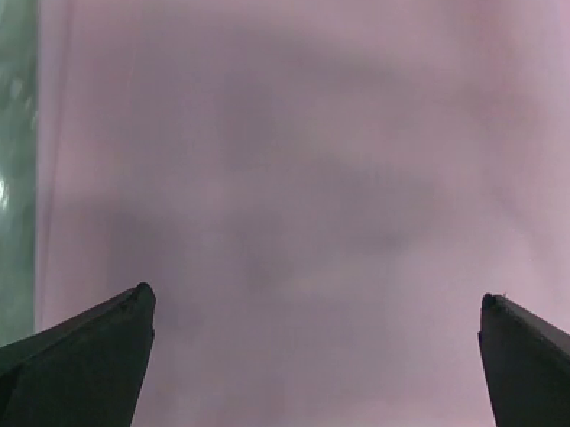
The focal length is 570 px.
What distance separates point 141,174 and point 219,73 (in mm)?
38

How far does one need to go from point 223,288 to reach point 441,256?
0.085 m

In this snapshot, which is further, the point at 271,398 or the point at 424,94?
the point at 271,398

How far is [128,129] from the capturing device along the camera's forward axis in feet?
0.558

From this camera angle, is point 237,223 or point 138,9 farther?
point 237,223

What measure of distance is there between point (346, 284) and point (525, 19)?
0.373 feet

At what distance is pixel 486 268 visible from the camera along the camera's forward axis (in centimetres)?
22.3

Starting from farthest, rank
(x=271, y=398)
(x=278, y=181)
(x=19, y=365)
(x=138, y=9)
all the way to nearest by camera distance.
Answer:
(x=271, y=398) → (x=278, y=181) → (x=138, y=9) → (x=19, y=365)

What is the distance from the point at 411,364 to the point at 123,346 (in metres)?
0.135

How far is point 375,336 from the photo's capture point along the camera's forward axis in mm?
219

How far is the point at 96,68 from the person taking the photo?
0.163m

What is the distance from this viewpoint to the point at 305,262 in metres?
0.200

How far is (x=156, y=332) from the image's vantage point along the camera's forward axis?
19.3 centimetres

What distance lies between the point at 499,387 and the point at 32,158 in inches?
5.44

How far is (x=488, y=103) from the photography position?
0.200 m

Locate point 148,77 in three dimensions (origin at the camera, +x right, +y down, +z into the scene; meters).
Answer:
(-0.039, -0.039, 0.167)

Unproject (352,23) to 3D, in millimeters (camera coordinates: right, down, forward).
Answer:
(21, -59, 178)

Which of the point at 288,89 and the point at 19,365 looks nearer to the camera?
the point at 19,365

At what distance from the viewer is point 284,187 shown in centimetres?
18.9

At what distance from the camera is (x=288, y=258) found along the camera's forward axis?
19.7cm

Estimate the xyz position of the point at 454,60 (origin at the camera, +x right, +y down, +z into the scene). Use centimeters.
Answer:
(5.8, -5.3, 19.1)

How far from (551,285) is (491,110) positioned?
0.088m

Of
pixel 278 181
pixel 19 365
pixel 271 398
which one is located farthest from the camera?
pixel 271 398
